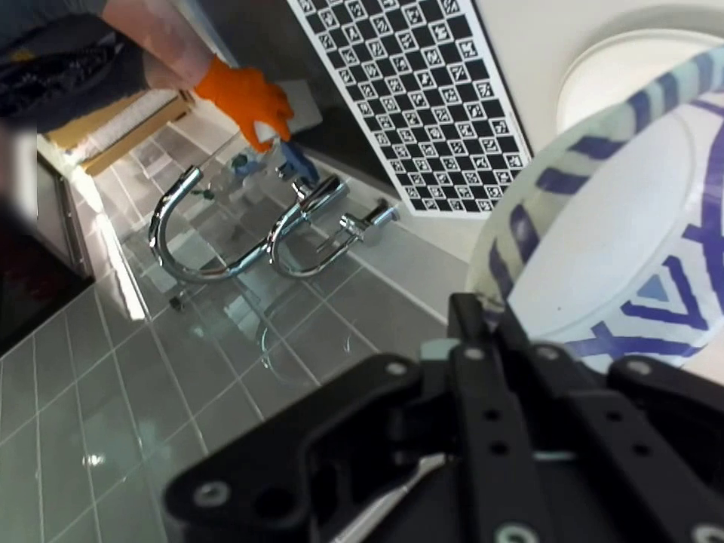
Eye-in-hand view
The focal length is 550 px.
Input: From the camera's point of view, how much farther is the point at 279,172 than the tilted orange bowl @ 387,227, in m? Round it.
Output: I can't find the tilted orange bowl in this picture.
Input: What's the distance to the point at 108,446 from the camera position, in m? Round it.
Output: 1.08 m.
